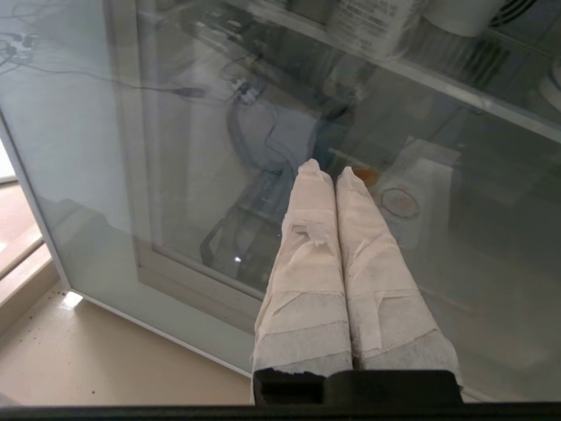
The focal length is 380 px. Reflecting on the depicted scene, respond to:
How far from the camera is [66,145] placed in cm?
18.2

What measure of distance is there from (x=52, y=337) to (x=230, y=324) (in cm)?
14.1

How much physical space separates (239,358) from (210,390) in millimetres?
38

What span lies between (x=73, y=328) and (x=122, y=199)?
0.498 ft

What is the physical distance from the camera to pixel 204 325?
0.25 m

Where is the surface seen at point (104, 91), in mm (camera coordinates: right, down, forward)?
(-71, -48, 156)

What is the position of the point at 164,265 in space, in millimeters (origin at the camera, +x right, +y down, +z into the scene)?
(-66, 31, 221)

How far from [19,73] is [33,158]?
1.89 inches

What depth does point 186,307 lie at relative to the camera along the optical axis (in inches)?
9.62

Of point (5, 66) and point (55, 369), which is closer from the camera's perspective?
point (5, 66)

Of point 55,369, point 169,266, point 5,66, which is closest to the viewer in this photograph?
point 5,66

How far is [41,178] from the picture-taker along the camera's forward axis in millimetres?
205

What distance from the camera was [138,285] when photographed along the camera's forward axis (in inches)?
9.69

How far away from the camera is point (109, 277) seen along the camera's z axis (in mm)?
253

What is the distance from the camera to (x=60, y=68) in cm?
15.4

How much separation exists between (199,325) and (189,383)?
0.06 m

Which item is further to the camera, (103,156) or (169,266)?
(169,266)

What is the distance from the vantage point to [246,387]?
286 mm

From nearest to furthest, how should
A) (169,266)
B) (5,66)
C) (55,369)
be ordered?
(5,66) < (169,266) < (55,369)

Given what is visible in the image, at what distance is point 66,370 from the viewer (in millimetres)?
270

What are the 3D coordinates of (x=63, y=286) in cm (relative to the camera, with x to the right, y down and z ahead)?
(-16.9, 5.9, 30.3)

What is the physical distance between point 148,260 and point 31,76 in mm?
107

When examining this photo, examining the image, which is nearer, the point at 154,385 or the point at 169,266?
the point at 169,266
